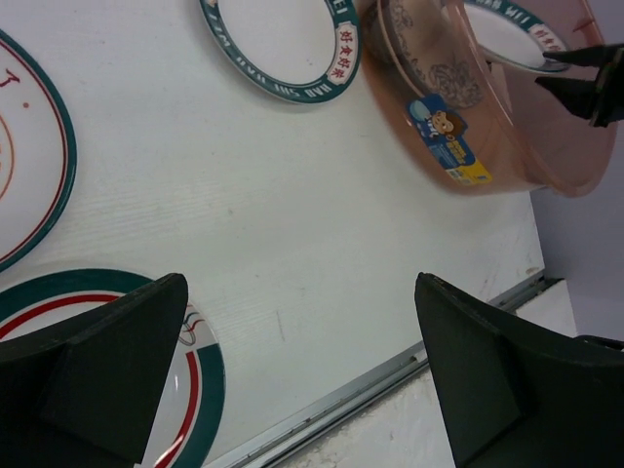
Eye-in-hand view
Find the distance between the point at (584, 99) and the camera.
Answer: 41.5cm
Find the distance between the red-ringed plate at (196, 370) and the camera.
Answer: 31.4cm
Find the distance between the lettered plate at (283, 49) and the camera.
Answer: 40.6cm
